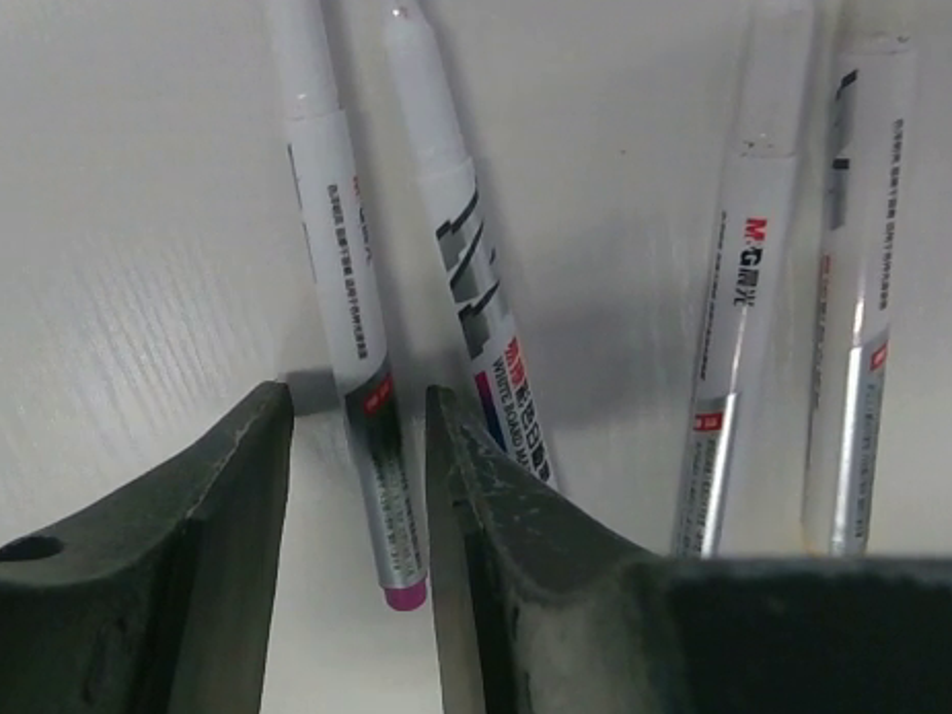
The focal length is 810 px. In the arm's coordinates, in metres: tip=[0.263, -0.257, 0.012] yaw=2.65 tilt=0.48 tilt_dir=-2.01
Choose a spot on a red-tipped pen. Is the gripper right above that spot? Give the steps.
Red-tipped pen: at (350, 299)
Going straight down, the gripper lands at: (396, 405)
Gap right in the picture ≈ -0.007 m
Gap up in the picture ≈ 0.024 m
Picture right, in the arm's axes = (cos(yaw), sin(yaw)) = (cos(2.65), sin(2.65)) = (-0.882, 0.472)
Picture up, in the arm's axes = (-sin(yaw), cos(yaw)) = (-0.472, -0.882)
Move = gap right · picture right + gap up · picture up = -0.007 · (-0.882, 0.472) + 0.024 · (-0.472, -0.882) = (-0.005, -0.024) m
Goal = tip + move = (0.263, -0.257) + (-0.005, -0.024) = (0.258, -0.281) m
Distance to move = √((-0.005)² + (-0.024)²) = 0.025 m
Lined up (within 0.02 m)? 0.025 ≥ 0.02, so no
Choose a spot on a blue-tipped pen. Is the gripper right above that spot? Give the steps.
Blue-tipped pen: at (455, 256)
Going straight down, the gripper lands at: (396, 405)
Gap right in the picture ≈ 0.010 m
Gap up in the picture ≈ 0.032 m
Picture right, in the arm's axes = (cos(yaw), sin(yaw)) = (cos(2.65), sin(2.65)) = (-0.882, 0.472)
Picture up, in the arm's axes = (-sin(yaw), cos(yaw)) = (-0.472, -0.882)
Move = gap right · picture right + gap up · picture up = 0.010 · (-0.882, 0.472) + 0.032 · (-0.472, -0.882) = (-0.024, -0.024) m
Goal = tip + move = (0.263, -0.257) + (-0.024, -0.024) = (0.239, -0.281) m
Distance to move = √((-0.024)² + (-0.024)²) = 0.034 m
Lined up (within 0.02 m)? 0.034 ≥ 0.02, so no
